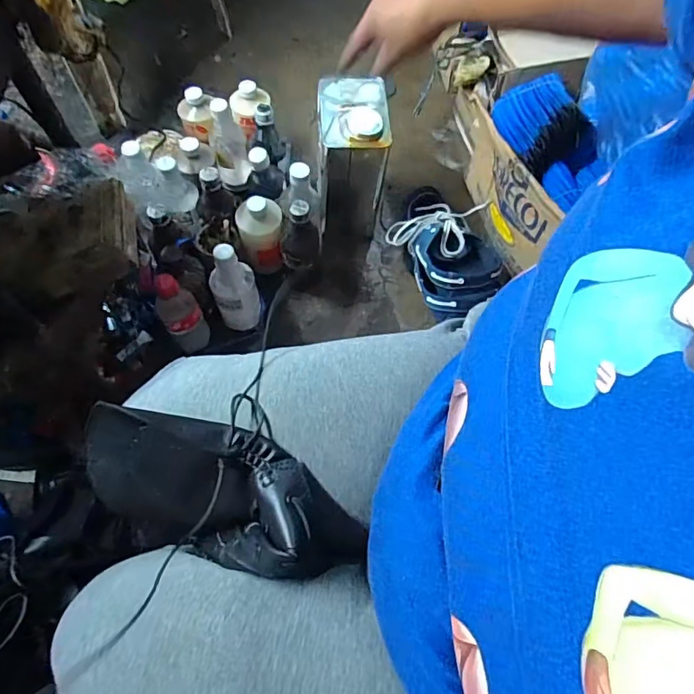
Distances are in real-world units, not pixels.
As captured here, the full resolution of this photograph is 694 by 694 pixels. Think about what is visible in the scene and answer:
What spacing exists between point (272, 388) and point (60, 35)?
0.359 meters

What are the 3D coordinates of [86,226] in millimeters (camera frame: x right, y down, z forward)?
(-276, -128, 520)

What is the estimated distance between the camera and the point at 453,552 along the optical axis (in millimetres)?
219

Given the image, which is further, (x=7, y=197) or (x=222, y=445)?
(x=7, y=197)

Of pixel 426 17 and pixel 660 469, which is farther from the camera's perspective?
pixel 426 17

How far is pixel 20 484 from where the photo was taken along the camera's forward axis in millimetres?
727

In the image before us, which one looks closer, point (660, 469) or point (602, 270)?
point (660, 469)

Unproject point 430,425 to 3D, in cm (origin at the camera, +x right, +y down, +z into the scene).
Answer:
(5.0, 4.7, 29.7)

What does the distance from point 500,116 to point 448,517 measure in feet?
2.357

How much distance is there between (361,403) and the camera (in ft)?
1.112

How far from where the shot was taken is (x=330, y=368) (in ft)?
1.156

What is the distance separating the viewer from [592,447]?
0.156 meters

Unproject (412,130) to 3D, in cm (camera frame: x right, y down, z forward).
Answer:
(13.8, -45.9, 104.6)

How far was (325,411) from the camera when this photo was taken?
13.26 inches

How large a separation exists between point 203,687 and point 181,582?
63 millimetres

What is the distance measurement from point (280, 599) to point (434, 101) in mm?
1022

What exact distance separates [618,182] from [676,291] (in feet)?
0.157

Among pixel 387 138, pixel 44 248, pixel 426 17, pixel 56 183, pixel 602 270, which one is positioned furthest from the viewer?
pixel 387 138

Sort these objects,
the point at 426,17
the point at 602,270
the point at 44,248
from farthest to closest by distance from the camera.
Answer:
the point at 44,248 → the point at 426,17 → the point at 602,270

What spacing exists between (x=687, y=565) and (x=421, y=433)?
0.172 meters

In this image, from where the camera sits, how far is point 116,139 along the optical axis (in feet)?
3.332

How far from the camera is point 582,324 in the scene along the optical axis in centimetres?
16.5

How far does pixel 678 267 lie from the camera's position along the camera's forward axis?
14.8 centimetres
